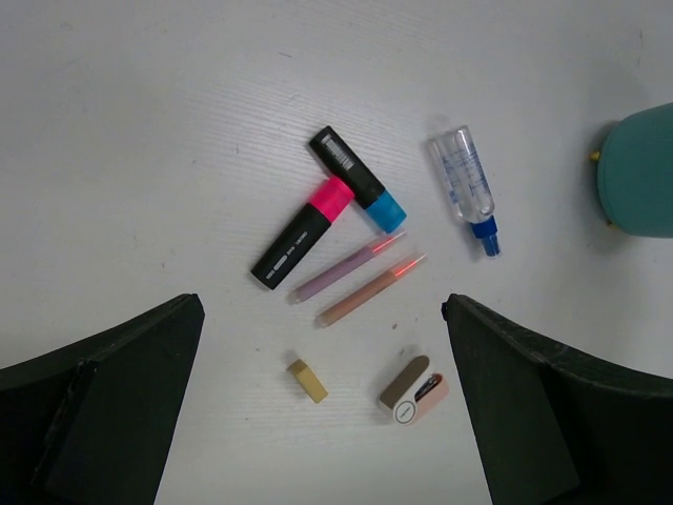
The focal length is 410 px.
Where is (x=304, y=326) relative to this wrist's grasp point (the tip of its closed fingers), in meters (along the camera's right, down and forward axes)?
(-0.024, 0.042, 0.201)

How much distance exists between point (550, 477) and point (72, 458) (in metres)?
0.09

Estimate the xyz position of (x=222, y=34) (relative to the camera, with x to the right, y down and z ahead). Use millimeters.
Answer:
(-89, -170, 310)

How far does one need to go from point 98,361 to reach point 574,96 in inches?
21.01

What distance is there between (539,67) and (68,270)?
48.2 centimetres

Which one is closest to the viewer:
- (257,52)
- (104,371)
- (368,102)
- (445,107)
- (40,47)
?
(104,371)

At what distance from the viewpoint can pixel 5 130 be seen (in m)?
0.26

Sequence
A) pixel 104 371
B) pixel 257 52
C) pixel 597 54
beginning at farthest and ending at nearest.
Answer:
pixel 597 54 → pixel 257 52 → pixel 104 371

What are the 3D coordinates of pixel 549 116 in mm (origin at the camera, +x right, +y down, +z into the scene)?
(231, -156, 448)

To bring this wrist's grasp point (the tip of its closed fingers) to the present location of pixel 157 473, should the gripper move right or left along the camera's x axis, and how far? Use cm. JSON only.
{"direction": "left", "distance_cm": 4.5}

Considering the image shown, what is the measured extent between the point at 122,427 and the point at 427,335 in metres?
0.34

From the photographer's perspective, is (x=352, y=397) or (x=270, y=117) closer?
(x=270, y=117)

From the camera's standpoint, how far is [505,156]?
42.7cm

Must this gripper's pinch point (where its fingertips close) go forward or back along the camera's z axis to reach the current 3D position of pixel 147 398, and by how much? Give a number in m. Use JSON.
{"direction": "back", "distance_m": 0.041}

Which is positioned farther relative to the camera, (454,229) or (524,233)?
(524,233)

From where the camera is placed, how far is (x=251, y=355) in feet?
1.09

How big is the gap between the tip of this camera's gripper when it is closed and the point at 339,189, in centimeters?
20.3

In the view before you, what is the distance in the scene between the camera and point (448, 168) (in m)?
0.38

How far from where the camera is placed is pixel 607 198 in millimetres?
459

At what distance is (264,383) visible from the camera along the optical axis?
1.113 ft

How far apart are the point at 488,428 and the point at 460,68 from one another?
0.38m

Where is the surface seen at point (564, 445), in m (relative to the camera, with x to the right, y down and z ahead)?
(0.041, 0.034, 0.074)

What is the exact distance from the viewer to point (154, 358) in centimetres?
11.2

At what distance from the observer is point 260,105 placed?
12.77 inches

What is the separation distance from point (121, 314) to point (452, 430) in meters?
0.33

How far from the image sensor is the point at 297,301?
1.134 feet

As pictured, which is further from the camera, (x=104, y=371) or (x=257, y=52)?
(x=257, y=52)
